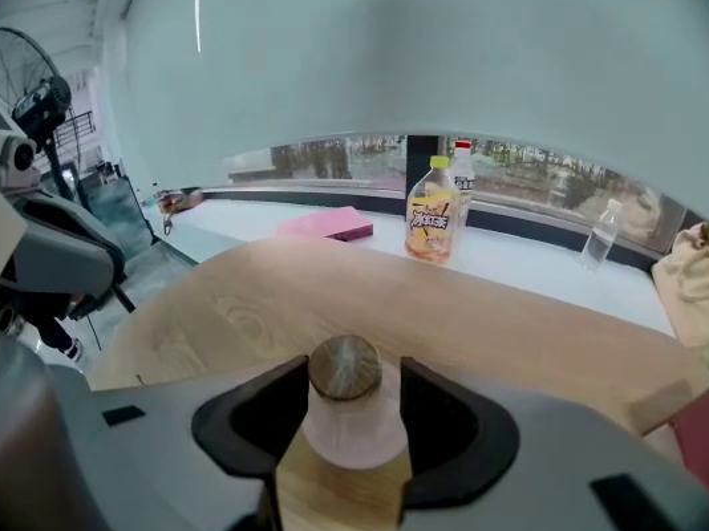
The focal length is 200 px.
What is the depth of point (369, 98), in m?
0.387
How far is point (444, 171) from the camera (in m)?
0.322
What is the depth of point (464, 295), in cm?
24.0
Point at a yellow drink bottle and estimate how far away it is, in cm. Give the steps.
Position in the image: (432, 221)
Edges: (406, 204), (458, 212)
Span in pixels = √((458 − 406)² + (212 − 204)²) = 53 px
Physical span ≈ 9.4 cm
Depth = focal length × physical span ÷ span in pixels = 200 × 9.4 ÷ 53 = 35.5 cm
